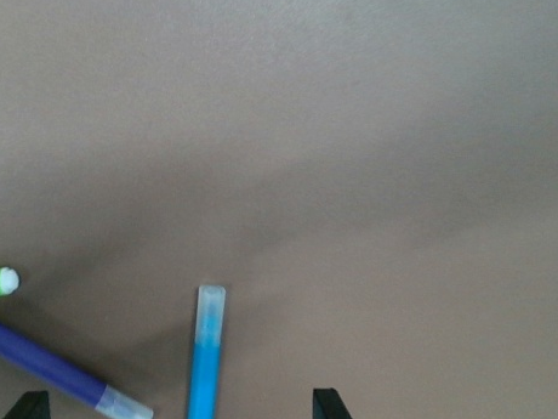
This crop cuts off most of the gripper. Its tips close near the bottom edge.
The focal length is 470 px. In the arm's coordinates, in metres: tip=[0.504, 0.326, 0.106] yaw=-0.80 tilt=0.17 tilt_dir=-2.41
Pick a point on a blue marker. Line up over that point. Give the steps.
Blue marker: at (211, 294)
Going straight down, the gripper lands at: (193, 275)
Gap right in the picture ≈ 0.011 m
Gap up in the picture ≈ -0.010 m
Picture right, in the arm's axes = (cos(yaw), sin(yaw)) = (cos(-0.80), sin(-0.80)) = (0.697, -0.717)
Picture up, in the arm's axes = (-sin(yaw), cos(yaw)) = (0.717, 0.697)
Move = gap right × picture right + gap up × picture up = 0.011 × (0.697, -0.717) + (-0.010) × (0.717, 0.697) = (0.000, -0.015) m
Goal = tip + move = (0.504, 0.326) + (0.000, -0.015) = (0.504, 0.311) m
Length of the move = √(0.000² + (-0.015)²) = 0.015 m
Lined up before the move (within 0.02 m)? 0.015 < 0.02, so yes
